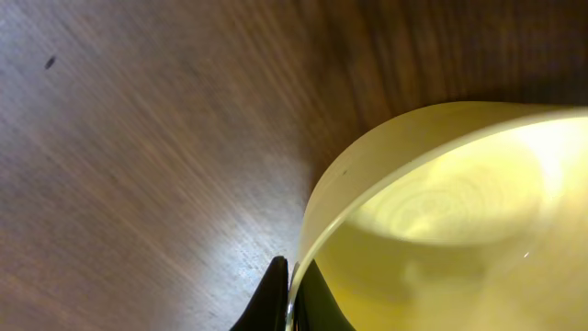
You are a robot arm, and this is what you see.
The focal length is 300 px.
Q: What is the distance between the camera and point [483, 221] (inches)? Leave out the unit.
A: 4.5
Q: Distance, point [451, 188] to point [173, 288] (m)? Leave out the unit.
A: 0.131
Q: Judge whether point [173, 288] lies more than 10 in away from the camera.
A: No.
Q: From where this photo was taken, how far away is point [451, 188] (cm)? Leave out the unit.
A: 10.8
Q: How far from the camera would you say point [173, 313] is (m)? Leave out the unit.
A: 0.153
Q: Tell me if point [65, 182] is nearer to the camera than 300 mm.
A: Yes.
